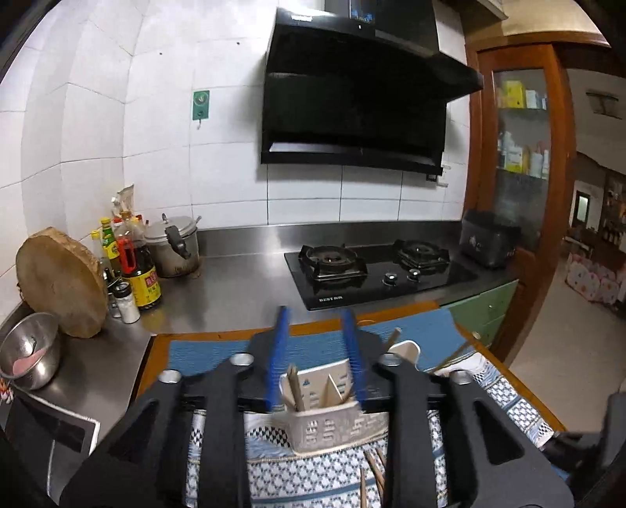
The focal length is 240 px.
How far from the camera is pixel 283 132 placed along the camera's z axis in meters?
0.84

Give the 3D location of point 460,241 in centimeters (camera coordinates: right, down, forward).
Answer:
(74.1, -6.0, 108.2)

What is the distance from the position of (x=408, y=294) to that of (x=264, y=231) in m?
0.63

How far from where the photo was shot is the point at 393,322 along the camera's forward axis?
537 mm

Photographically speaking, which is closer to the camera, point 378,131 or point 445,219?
point 378,131

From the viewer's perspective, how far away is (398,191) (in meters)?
1.14

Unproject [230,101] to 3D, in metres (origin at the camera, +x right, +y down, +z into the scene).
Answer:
(-0.343, -0.610, 0.786)

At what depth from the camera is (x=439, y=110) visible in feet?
3.05

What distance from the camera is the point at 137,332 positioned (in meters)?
0.49

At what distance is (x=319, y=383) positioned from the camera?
277 millimetres

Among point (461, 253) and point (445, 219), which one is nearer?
point (461, 253)

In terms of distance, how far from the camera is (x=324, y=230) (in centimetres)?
108.1

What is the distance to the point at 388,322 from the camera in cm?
53.7

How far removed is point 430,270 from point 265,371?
965 millimetres

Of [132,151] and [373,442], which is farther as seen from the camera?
[132,151]

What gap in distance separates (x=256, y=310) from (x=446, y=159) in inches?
48.77

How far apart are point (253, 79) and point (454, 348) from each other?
113.3cm

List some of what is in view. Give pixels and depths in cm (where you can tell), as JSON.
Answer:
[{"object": "blue mat", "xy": [211, 348], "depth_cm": 44.4}, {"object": "gas hob", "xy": [376, 270], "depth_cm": 91.0}, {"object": "white slotted utensil holder", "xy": [333, 424], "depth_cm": 23.3}, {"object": "round wooden block", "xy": [63, 281]}, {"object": "pot", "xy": [174, 250], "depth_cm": 65.6}, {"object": "steel bowl", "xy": [29, 352]}]
